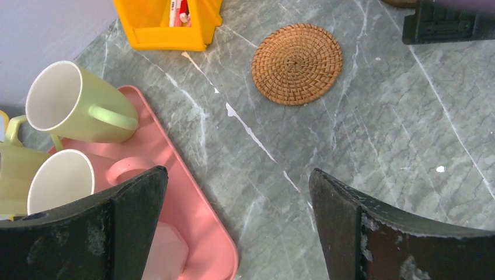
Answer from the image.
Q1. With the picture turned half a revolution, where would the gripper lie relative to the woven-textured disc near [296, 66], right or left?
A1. right

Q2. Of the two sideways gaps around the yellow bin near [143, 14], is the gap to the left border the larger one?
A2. no

